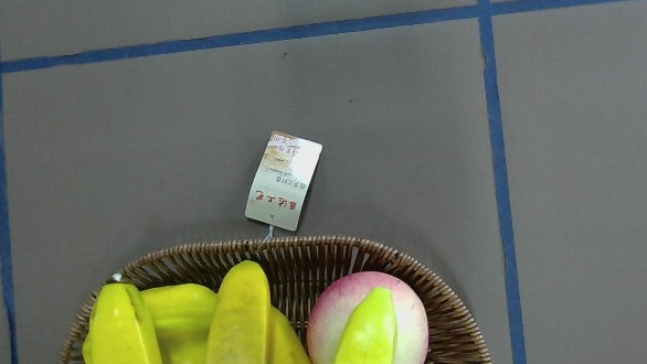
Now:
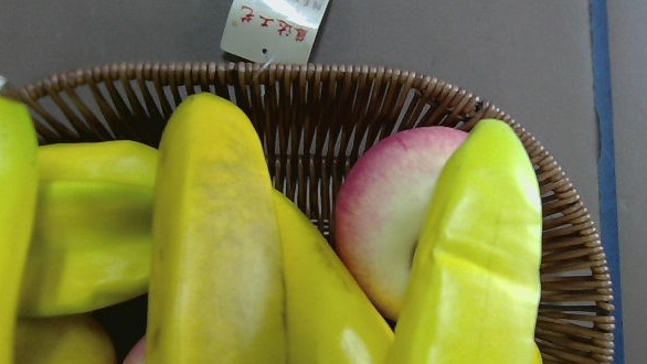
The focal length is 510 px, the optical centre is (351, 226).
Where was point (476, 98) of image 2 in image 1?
[395, 251]
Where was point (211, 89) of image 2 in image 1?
[236, 254]
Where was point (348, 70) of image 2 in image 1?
[313, 239]
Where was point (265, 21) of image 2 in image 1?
[270, 199]
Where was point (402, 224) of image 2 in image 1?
[335, 343]
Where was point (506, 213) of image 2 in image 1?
[370, 350]
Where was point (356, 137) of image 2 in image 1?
[328, 271]
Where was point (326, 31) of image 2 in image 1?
[312, 194]
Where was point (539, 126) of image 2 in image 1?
[459, 251]
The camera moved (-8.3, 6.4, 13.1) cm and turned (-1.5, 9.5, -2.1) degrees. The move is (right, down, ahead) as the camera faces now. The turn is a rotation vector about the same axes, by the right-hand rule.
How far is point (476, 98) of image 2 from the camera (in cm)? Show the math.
In image 1: (395, 251)
Lens distortion: small
With the camera's turn undone = (395, 251) rotated by (1.5, -9.5, 2.1) degrees = (310, 238)
Parallax in x = 310 − 476 = -166 px
Pixels from centre = 310 − 351 = -41 px
Depth = (focal length × move right − pixels from centre × move ahead) ÷ parallax = (510 × (-8.3) − (-41) × 13.1) ÷ (-166) = (-4233 − (-537.1)) ÷ (-166) = -3695.9 ÷ (-166) = 22.3 cm
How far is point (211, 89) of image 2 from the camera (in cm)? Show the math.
In image 1: (236, 254)
Lens distortion: small
With the camera's turn undone = (236, 254) rotated by (1.5, -9.5, 2.1) degrees = (142, 236)
Parallax in y = 236 − 89 = 147 px
Pixels from centre = 236 − 226 = 10 px
Depth = (focal length × move down − pixels from centre × move ahead) ÷ parallax = (510 × 6.4 − 10 × 13.1) ÷ 147 = (3264 − 131) ÷ 147 = 3133 ÷ 147 = 21.3 cm
